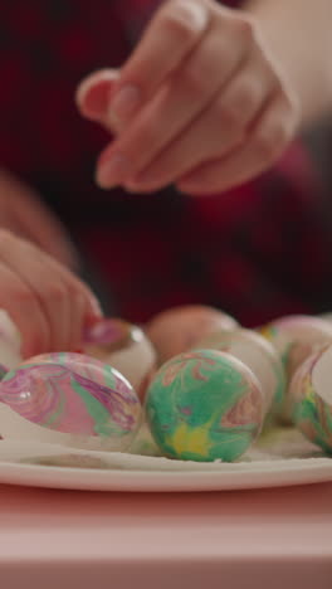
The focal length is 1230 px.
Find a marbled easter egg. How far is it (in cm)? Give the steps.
Position in the image: (204, 407)
Opposite edges: (146, 408), (263, 405)
Size in pixels = sqrt((263 - 146)^2 + (408 - 405)^2) = 117 px
Real size: about 4.4 cm
Depth = focal length * real size / size in pixels = 1230 * 4.4 / 117 = 46.3 cm
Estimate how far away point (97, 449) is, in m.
0.452
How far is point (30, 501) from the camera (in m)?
0.437
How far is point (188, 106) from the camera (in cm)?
63.3
